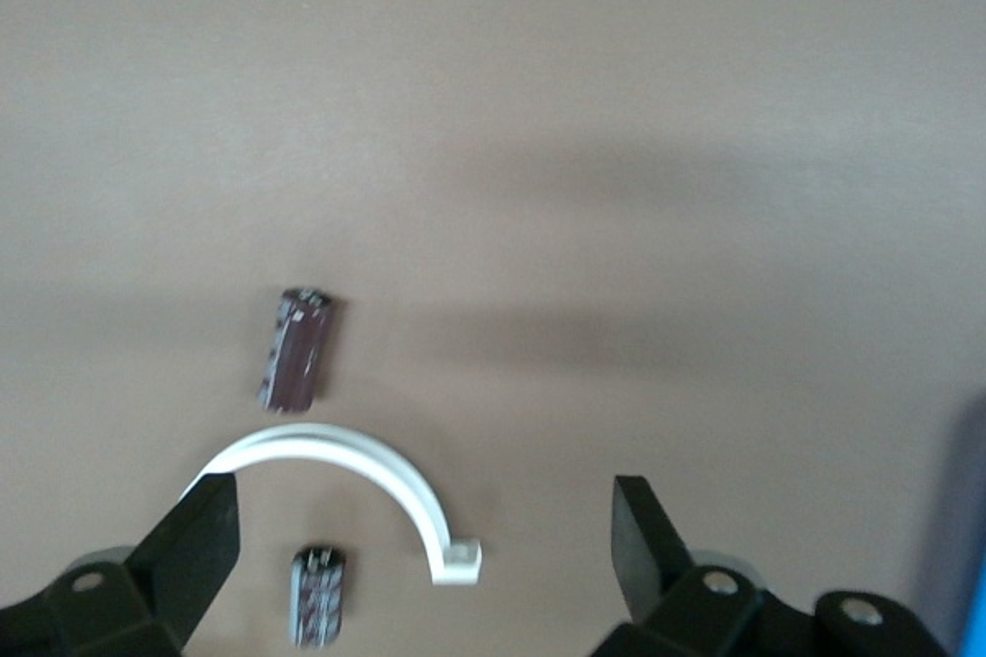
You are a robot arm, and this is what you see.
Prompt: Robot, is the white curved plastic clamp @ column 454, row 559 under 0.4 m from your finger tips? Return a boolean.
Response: True

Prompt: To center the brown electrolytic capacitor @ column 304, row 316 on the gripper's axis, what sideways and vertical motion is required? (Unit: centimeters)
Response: It's 7.4 cm left and 2.3 cm up in the gripper's frame.

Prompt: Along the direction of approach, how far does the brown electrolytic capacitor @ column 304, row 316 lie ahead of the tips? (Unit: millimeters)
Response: About 172 mm, forward only.

